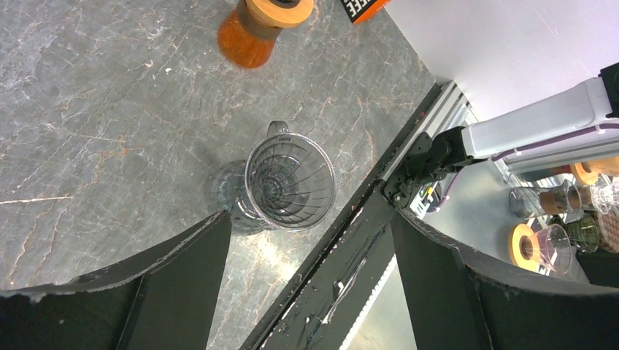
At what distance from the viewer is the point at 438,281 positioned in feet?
0.310

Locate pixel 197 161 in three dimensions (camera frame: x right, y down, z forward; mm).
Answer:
(-168, -20, 453)

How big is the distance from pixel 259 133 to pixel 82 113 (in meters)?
0.234

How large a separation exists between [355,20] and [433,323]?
671mm

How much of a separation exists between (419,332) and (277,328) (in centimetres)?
40.8

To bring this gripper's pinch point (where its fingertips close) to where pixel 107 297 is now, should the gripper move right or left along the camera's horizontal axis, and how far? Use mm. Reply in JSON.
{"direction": "left", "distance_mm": 37}

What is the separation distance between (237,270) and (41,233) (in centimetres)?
23.4

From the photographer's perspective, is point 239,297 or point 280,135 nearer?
point 280,135

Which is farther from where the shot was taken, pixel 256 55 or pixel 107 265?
pixel 256 55

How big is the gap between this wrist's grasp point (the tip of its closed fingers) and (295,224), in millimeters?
188

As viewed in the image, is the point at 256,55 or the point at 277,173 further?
the point at 256,55

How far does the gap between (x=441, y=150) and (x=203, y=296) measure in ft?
1.737

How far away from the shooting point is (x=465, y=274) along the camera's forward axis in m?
0.078

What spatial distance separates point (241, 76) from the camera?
0.512 m

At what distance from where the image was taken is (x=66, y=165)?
1.229 feet

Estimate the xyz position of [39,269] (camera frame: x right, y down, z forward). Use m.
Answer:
(-0.306, 0.104, 0.347)

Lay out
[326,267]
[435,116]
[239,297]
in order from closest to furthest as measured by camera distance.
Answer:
[239,297], [326,267], [435,116]

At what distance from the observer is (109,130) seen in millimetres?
404

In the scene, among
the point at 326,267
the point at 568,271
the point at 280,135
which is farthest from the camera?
the point at 568,271

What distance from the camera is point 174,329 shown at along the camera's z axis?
0.088 meters

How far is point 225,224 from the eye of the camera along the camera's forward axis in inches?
5.44

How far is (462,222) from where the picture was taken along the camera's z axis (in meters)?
0.727

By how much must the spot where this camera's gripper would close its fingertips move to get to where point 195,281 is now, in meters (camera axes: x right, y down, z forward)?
(-0.037, 0.016, -0.047)

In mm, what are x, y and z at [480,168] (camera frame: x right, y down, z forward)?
(424, -18, 801)

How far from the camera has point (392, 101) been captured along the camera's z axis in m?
0.682

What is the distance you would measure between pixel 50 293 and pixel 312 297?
0.494 metres

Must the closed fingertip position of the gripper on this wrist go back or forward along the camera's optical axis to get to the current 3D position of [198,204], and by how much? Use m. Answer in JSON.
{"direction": "forward", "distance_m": 0.295}
